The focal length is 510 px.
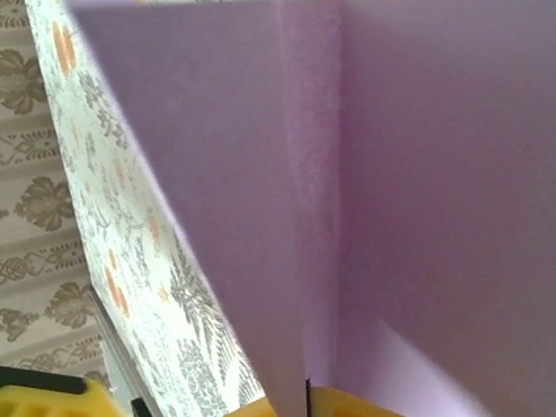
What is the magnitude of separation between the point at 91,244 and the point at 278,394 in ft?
1.602

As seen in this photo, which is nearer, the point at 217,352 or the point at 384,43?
the point at 384,43

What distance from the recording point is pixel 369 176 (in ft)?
0.328

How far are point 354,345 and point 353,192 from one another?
0.039 meters

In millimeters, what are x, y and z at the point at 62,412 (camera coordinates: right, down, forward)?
(-63, 59, 149)

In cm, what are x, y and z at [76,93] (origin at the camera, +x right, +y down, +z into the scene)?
(-14.3, -8.2, 37.2)

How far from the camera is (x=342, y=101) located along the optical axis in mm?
100

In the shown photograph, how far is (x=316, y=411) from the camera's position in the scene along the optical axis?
7.9cm

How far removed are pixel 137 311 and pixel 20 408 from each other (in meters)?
0.233

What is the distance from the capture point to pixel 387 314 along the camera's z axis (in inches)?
4.20

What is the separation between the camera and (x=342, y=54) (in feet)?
0.318

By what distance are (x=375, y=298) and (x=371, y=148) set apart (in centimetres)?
3.3

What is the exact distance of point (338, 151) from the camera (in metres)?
0.105

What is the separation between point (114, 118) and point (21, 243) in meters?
0.405

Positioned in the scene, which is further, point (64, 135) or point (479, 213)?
point (64, 135)

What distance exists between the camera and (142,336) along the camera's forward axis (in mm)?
394

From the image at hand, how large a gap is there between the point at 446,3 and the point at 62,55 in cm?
36.5

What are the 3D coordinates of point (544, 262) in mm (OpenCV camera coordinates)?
(38, 8, 71)

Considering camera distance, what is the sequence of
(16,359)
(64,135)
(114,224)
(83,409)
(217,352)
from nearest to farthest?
(83,409)
(217,352)
(114,224)
(64,135)
(16,359)

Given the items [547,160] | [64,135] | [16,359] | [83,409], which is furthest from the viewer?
[16,359]

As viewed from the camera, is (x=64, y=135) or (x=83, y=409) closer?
(x=83, y=409)

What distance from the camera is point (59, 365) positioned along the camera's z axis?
27.10 inches

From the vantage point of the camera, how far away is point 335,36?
9.4 centimetres
